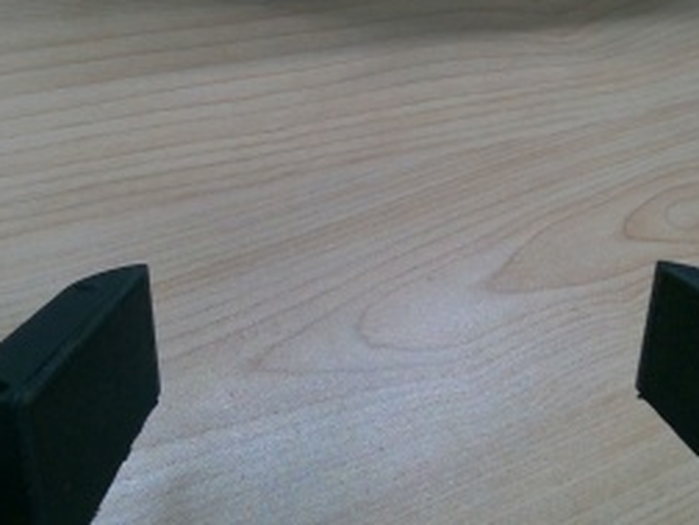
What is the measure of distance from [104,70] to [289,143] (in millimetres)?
90

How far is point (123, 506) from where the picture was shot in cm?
17.0

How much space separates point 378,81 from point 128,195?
0.138 metres

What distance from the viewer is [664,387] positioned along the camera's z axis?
92mm

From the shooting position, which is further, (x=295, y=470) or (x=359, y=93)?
(x=359, y=93)

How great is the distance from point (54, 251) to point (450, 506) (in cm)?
15.9

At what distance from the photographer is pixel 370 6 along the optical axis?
1.093 feet

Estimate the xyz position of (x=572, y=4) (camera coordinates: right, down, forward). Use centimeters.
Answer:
(13.9, -16.2, 37.7)

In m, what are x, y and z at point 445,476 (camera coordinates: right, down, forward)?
(0.031, 0.069, 0.195)

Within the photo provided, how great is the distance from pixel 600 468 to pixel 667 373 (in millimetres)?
135

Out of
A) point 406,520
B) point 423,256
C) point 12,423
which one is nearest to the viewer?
point 12,423

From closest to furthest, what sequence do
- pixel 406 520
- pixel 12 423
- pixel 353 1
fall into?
pixel 12 423 → pixel 406 520 → pixel 353 1

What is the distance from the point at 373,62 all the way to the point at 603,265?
0.149m

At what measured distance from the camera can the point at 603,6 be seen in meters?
0.383

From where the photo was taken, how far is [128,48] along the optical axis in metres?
0.277

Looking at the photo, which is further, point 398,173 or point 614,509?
point 398,173

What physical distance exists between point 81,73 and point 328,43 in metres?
0.121

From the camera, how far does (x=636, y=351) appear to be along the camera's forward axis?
23.8cm

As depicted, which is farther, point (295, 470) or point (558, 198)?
point (558, 198)

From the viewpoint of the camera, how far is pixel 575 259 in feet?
0.851

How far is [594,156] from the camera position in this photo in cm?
30.1

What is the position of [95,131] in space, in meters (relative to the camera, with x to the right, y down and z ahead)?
(-0.104, -0.053, 0.243)

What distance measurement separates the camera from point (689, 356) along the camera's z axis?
8.6 centimetres
